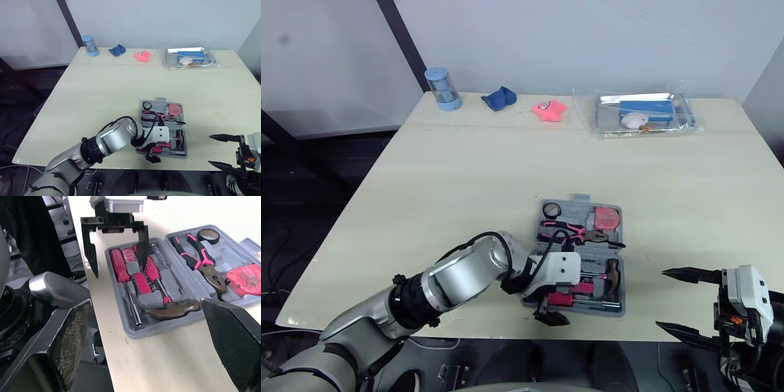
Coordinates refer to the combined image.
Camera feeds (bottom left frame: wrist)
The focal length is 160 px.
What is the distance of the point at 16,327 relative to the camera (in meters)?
0.24

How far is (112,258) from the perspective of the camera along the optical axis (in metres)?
0.30

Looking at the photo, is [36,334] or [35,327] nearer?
[36,334]

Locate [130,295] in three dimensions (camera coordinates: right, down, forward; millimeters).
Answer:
(-1, 3, 249)

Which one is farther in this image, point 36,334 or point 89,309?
point 89,309

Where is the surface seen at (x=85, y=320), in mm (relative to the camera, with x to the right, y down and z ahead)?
(-26, 15, 90)

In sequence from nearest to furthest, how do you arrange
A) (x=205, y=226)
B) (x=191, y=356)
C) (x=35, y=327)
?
(x=191, y=356), (x=35, y=327), (x=205, y=226)

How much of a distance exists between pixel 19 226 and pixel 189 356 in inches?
40.17

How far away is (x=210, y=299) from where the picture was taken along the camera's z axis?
9.6 cm

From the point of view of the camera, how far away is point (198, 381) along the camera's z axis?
0.18m

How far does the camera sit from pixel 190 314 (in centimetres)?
21.5

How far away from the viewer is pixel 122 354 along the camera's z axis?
8.07 inches

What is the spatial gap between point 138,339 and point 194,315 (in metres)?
0.08

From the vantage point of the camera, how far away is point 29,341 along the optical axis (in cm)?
5.9

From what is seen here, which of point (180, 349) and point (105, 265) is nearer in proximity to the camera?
point (180, 349)

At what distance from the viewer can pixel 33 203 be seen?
854 mm

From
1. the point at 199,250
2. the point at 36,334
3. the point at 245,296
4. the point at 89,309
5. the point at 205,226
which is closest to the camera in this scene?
the point at 36,334

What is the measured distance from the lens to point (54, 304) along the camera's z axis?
385mm

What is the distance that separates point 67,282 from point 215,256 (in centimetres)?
34.9

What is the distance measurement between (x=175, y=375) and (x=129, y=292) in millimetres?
131

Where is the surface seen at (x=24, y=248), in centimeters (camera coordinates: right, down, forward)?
(-61.1, -26.0, 91.2)

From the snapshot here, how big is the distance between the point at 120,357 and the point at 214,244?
0.28 meters

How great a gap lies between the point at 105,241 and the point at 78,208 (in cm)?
22.0
